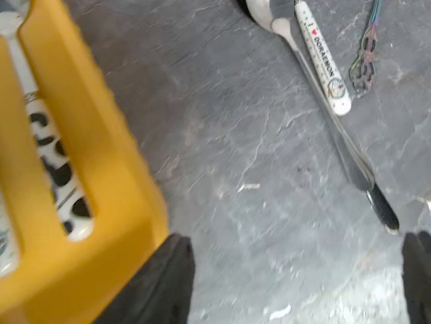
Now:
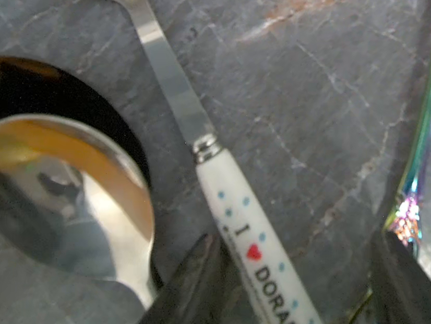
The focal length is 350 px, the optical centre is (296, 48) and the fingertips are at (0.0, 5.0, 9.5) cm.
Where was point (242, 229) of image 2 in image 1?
[310, 24]
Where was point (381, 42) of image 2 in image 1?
out of view
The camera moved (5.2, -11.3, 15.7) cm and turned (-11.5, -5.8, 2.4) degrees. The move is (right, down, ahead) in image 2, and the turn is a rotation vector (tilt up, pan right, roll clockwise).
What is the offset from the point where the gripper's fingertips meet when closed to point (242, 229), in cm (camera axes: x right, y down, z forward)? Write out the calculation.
In image 1: (310, 24)
Lens distortion: small
With the camera's turn undone = (310, 24) rotated by (11.5, 5.8, -2.4) degrees = (344, -51)
Disparity in y = -51 - 229 = -280 px
Pixels from centre = -51 - 48 = -99 px
Depth = (focal length · move down - pixels from centre · move ahead) / disparity = (350 · (-11.3) - (-99) · 15.7) / (-280) = (-3955 - (-1554.3)) / (-280) = -2400.7 / (-280) = 8.6 cm
Right of the camera ≈ -1.3 cm
Down from the camera ≈ 4.2 cm
Offset = (right, down, depth) - fingertips = (-1.3, 4.2, 8.6) - (0.0, 5.0, 9.5) = (-1.3, -0.8, -0.9) cm
Would the fingertips close on that exact spot? maybe
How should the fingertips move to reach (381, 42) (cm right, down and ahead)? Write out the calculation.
In image 1: out of view, so can't triangulate
Depth by eye ≈ 10.3 cm
Right of the camera = (x - centre x) · depth / focal length = (381 - 296) · 10.3 / 350 = 2.5 cm
Down from the camera = (y - centre y) · depth / focal length = (42 - 48) · 10.3 / 350 = -0.2 cm
Offset = (right, down, depth) - fingertips = (2.5, -0.2, 10.3) - (0.0, 5.0, 9.5) = (2.5, -5.2, 0.8) cm
Would the fingertips close on that exact spot? no
